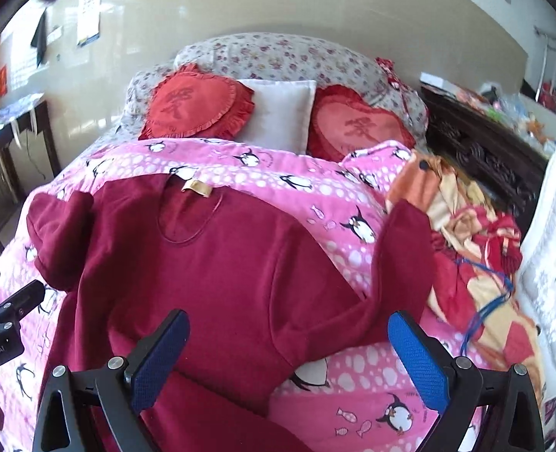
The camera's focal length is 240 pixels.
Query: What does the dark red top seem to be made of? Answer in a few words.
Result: Soft knitted fabric
Query: Is the camera closer to the point at (248, 396) than to the white pillow @ (275, 113)?
Result: Yes.
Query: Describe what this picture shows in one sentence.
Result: A dark red long-sleeved top is spread out on a bed with a patterned cover and several pillows, with black gripper fingers in the foreground.
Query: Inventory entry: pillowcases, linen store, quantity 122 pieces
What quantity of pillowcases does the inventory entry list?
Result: The entry lists 122 pieces.
Query: Estimate the camera's range to the point at (93, 270). I need it in inches.
Result: Approximately 8 inches.
Query: Tell me the distance from the viewpoint to the point at (276, 432). I need it in inches.
Result: Approximately 5 inches.
Query: From the camera, how far is the pink penguin bedspread @ (379, 394), in inches?
Result: Approximately 8 inches.
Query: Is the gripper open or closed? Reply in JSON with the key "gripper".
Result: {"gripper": "open"}
